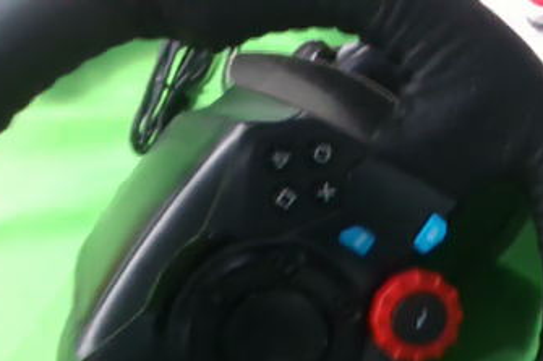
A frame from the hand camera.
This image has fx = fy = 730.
**Quick check: width of the red dial seen at (415, 313) in mm? Reply in plain English.**
Around 36 millimetres across.

**Need depth of the red dial seen at (415, 313) from the camera. Use mm. Reply in plain English.**
It's 280 millimetres away.

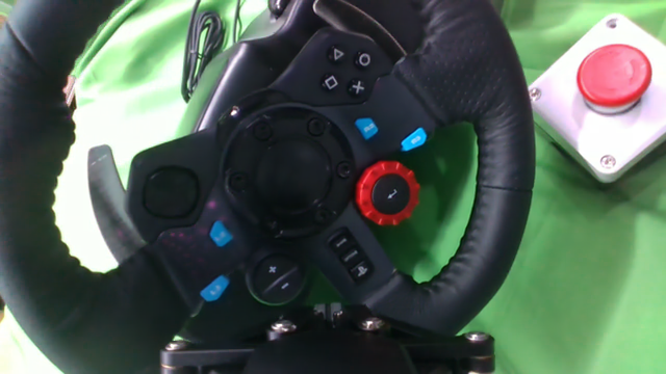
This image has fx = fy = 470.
**Need depth of the red button seen at (616, 68) from the camera. Use mm. Reply in plain English.**
It's 247 millimetres away.

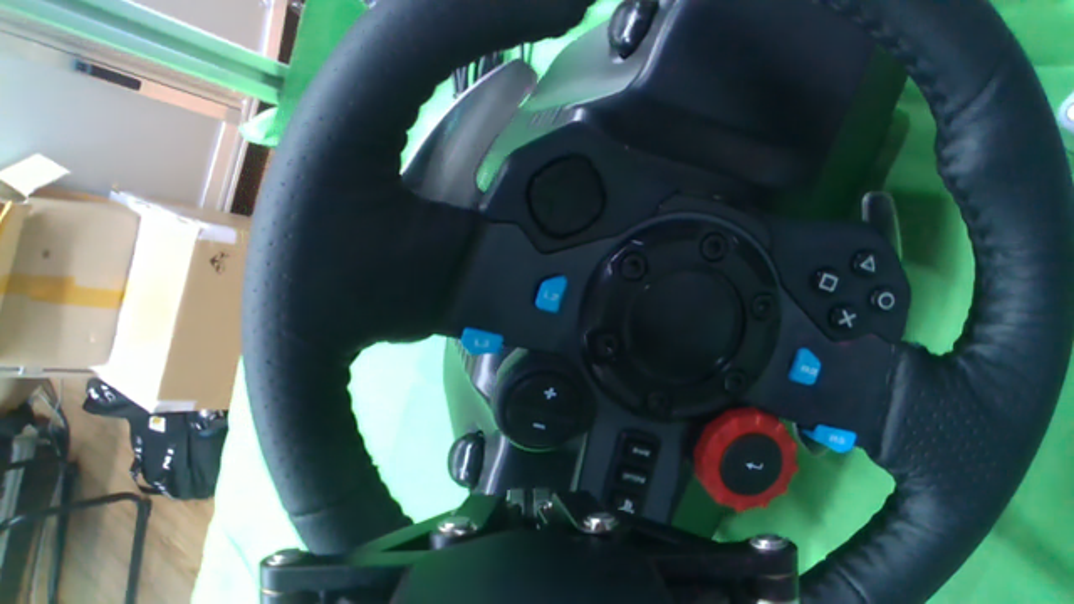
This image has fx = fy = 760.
**Need depth of the red dial seen at (744, 453) from the camera. Use mm. Reply in plain English.**
It's 260 millimetres away.

